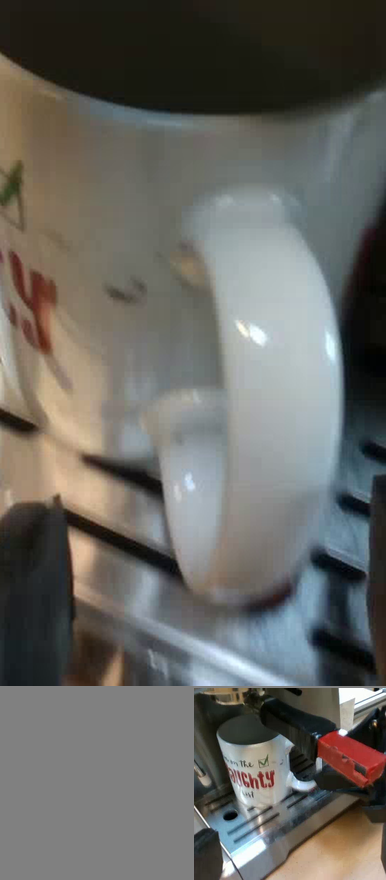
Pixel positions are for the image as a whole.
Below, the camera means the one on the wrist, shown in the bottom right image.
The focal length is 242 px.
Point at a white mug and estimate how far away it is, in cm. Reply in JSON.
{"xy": [255, 768], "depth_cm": 27.6}
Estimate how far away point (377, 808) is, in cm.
20.4
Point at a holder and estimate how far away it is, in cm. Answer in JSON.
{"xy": [291, 722], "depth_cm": 18.7}
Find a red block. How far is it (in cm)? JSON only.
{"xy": [349, 758], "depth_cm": 15.6}
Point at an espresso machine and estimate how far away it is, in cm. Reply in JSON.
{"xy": [199, 736], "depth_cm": 29.5}
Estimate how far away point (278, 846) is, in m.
0.295
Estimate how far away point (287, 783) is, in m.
0.320
